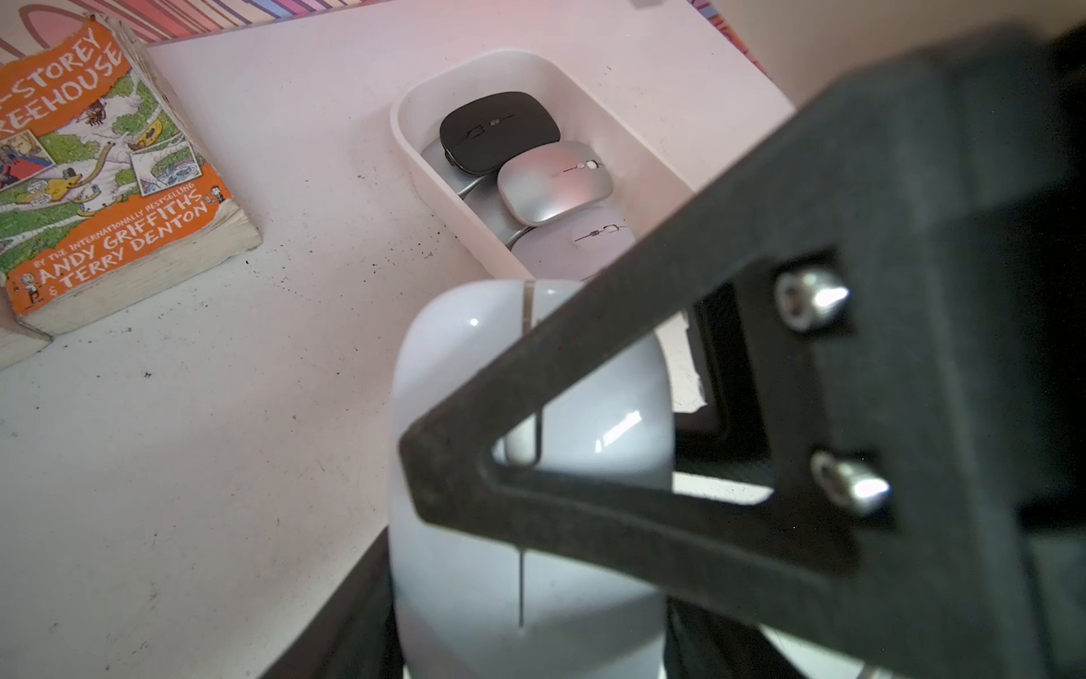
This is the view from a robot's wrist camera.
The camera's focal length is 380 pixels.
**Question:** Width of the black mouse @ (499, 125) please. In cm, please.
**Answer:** Somewhere near 5.8 centimetres.

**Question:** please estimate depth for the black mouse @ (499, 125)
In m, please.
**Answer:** 0.312 metres.

